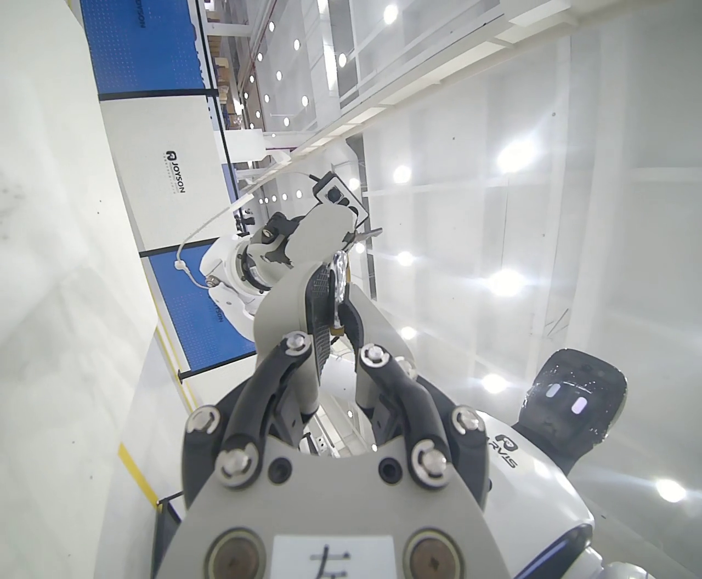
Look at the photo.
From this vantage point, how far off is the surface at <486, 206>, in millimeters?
about 4414 millimeters
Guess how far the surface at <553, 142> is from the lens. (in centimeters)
about 370.0 centimeters
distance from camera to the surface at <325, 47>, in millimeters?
about 5297 millimeters
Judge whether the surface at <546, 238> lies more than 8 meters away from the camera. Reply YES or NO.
NO
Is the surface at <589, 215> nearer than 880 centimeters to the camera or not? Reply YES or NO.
YES
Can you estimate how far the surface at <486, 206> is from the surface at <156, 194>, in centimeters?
about 473.0 centimeters
